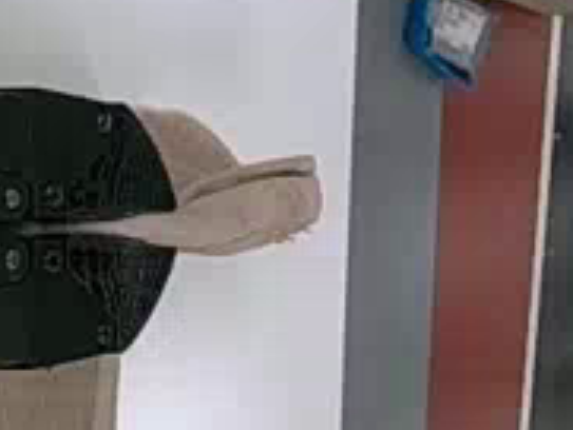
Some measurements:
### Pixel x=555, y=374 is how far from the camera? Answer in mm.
3206mm

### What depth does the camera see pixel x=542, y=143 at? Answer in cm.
277.7cm

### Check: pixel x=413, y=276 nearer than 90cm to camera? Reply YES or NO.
NO

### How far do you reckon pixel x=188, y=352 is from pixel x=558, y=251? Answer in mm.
2988mm

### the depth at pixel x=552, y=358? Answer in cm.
315.9cm

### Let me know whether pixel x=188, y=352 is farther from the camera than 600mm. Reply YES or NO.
NO

